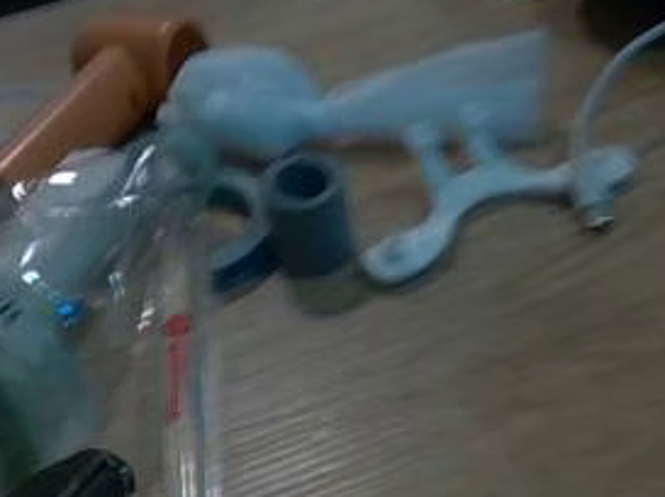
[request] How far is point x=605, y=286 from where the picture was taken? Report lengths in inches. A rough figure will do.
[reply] Maybe 12 in.
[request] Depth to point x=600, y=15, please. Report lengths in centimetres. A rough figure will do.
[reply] 46 cm, roughly.
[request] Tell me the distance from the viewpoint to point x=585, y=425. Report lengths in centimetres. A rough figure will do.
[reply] It's roughly 27 cm from the lens.
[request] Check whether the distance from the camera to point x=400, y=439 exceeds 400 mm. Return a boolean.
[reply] false
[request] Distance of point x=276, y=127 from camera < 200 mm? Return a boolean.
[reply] false
